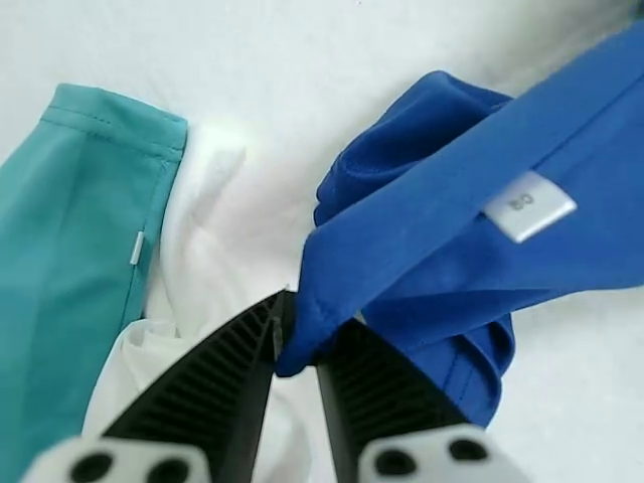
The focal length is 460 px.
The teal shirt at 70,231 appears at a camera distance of 179 millimetres.
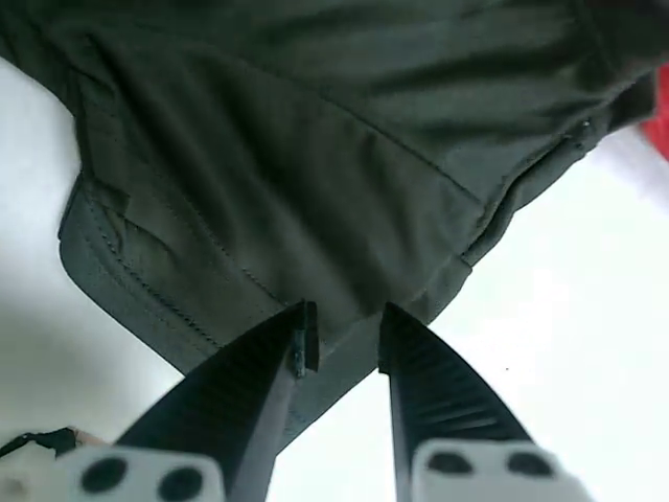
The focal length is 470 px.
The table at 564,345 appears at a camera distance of 188 millimetres.
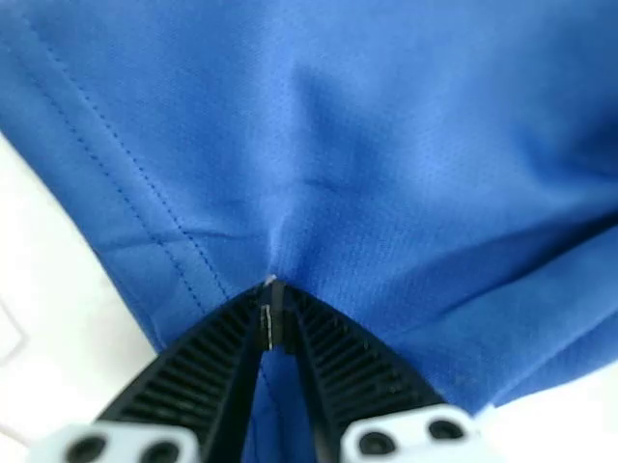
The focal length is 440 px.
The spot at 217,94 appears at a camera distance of 114 millimetres.
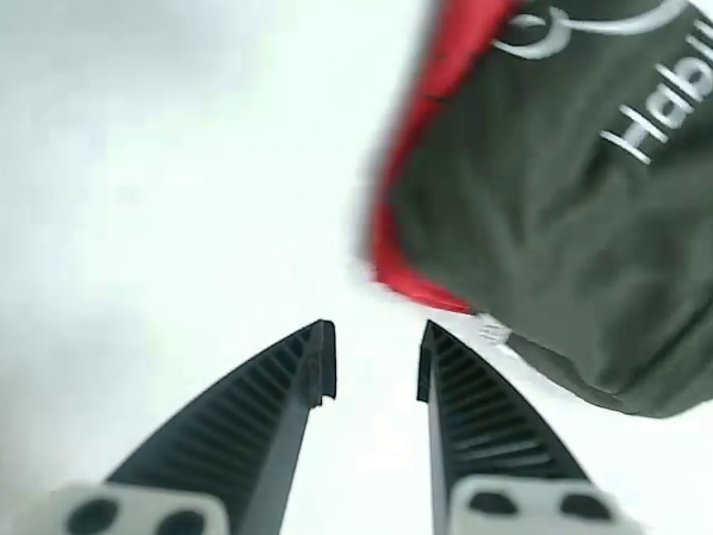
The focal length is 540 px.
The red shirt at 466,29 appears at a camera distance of 219 millimetres.
